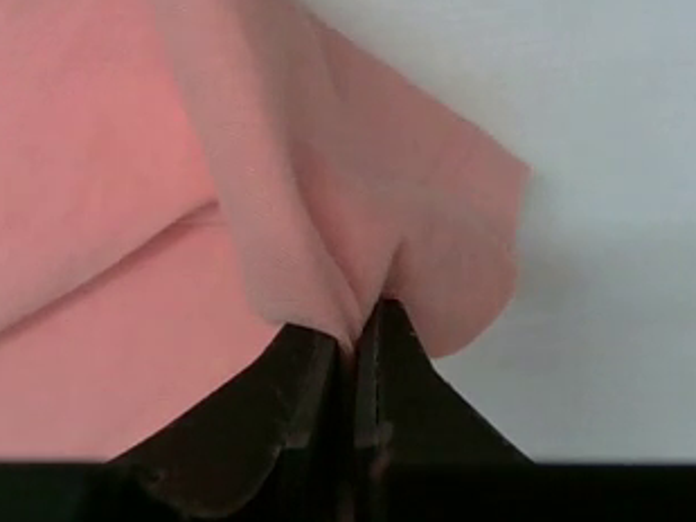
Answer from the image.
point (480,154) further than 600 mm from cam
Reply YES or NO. NO
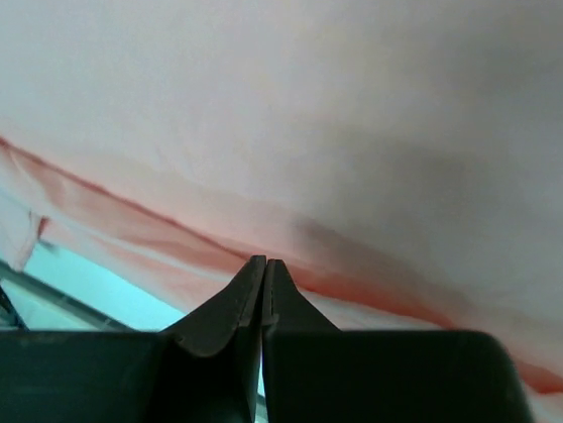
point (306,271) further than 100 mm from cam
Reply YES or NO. YES
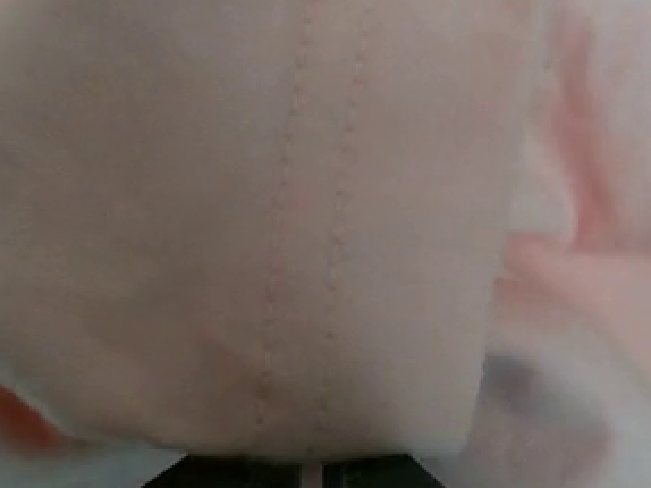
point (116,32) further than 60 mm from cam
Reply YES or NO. YES
